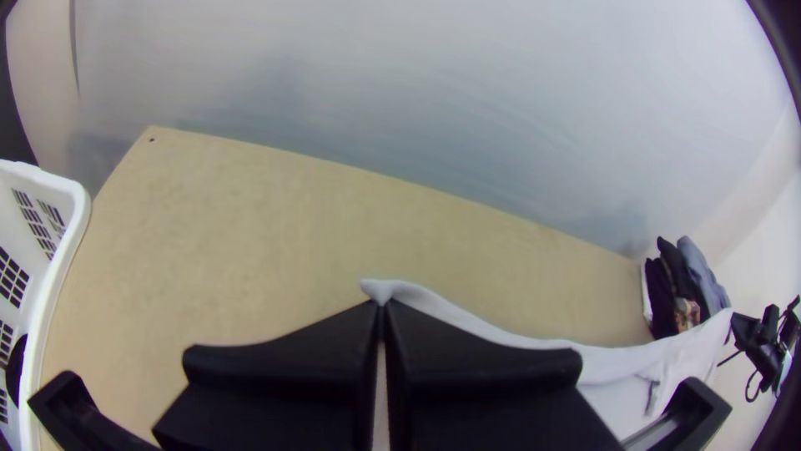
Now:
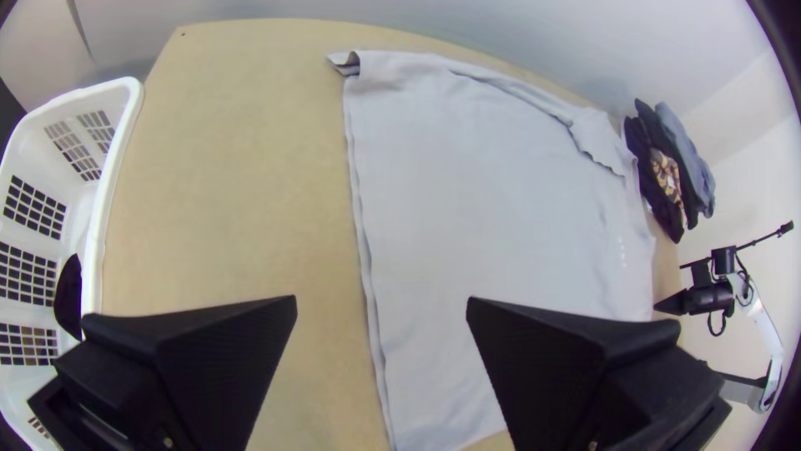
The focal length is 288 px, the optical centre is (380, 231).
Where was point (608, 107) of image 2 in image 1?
[621, 246]
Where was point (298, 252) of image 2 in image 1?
out of view
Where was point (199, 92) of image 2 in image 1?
[145, 245]
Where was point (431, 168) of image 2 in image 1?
hidden
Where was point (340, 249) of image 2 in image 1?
out of view
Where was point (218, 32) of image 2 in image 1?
[188, 149]
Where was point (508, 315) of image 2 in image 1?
on the gripper
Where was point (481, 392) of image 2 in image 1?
out of view
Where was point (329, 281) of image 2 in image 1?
out of view
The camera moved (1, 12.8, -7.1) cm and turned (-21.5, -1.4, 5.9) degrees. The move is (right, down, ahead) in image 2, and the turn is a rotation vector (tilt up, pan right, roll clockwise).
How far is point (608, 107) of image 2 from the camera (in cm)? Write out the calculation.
Match in image 1: (621, 246)
Lens distortion: too large to triangulate
Depth by eye ≈ 62.8 cm
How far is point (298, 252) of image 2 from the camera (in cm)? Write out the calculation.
Match in image 1: out of view, so can't triangulate
Depth by eye ≈ 25.3 cm
